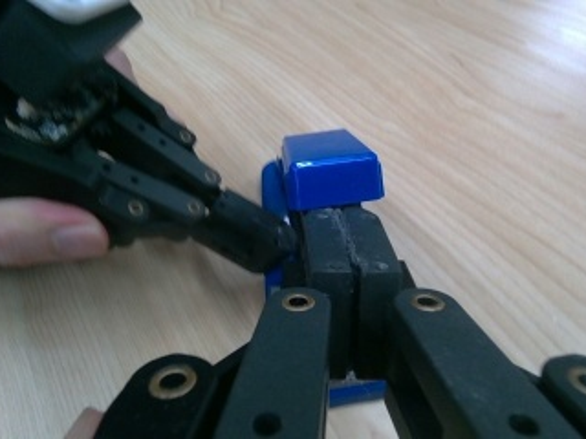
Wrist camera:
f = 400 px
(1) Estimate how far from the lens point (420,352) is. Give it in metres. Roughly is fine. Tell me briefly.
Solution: Measured from the camera, point (420,352) is 0.06 m away.
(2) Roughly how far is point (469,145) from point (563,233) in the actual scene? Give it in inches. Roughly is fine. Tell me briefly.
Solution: The straight-line distance between point (469,145) and point (563,233) is 3 in.
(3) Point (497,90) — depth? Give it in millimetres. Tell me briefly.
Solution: Point (497,90) appears at a camera distance of 273 mm.
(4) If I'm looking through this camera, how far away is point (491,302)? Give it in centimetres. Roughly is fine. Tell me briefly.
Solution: Along the camera's viewing axis, point (491,302) is 18 cm out.
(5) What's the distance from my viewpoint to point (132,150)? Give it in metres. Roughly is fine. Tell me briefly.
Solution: The camera sees point (132,150) at a depth of 0.16 m.
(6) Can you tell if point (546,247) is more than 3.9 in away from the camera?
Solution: Yes.
